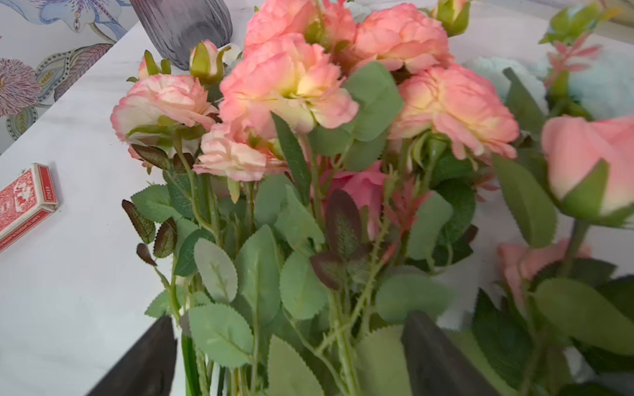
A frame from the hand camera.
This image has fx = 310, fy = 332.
camera distance: pixel [525, 121] less than the red card box at [13, 210]?

Yes

camera distance: pixel [39, 254] less than pixel [631, 170]?

No

camera distance: pixel [113, 6] less than pixel [317, 323]?

No

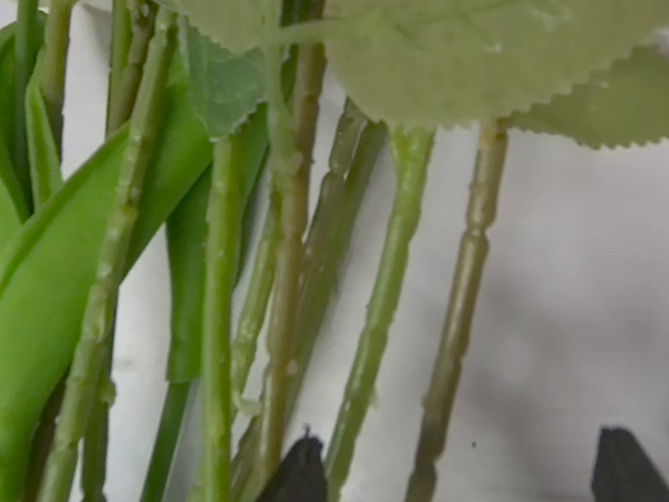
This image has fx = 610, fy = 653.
camera distance: pixel [263, 72] less than pixel [80, 475]?

Yes

camera distance: pixel [146, 261] less than pixel [26, 241]?

No

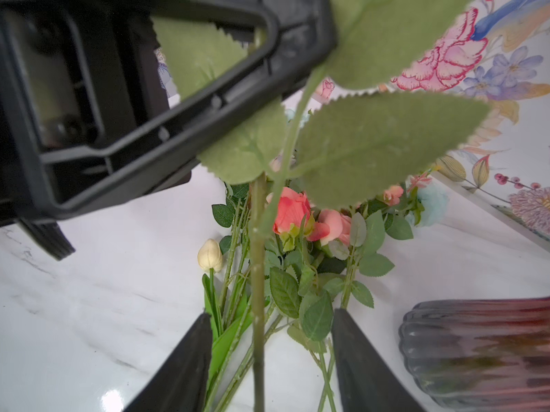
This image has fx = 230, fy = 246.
camera distance: pixel [441, 143] less than the white bud at [210, 255]?

Yes

camera distance: pixel [370, 296] less than pixel [85, 272]?

Yes

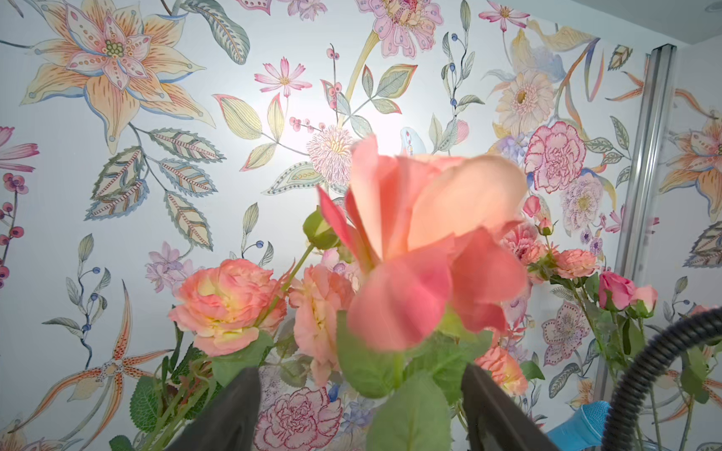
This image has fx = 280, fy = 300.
camera distance: pixel [170, 135] less than pixel [674, 44]?

Yes

camera distance: pixel [160, 167] less than pixel [464, 12]?

Yes

